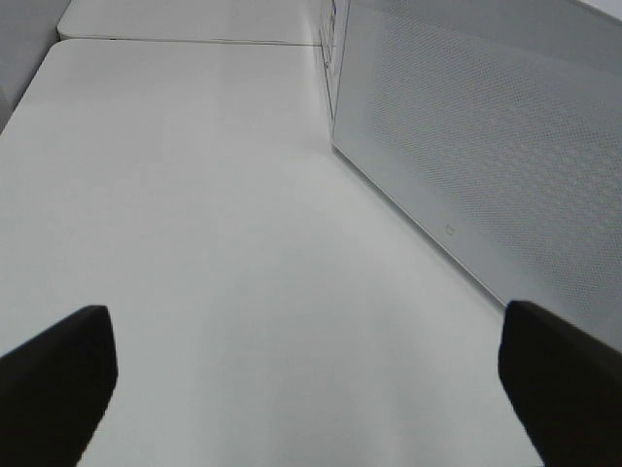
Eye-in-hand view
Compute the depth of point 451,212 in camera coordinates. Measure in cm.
40.7 centimetres

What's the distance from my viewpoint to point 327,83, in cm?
59.0 centimetres

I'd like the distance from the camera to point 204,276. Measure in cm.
40.3 centimetres

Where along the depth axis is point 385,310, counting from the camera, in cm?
38.8 centimetres

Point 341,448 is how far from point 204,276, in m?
0.171 metres

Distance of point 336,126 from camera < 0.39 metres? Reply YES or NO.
NO

